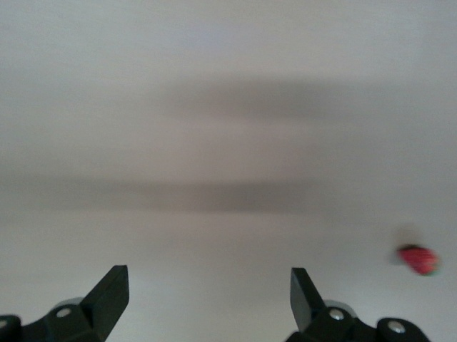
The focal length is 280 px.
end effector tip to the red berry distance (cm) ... 26.3
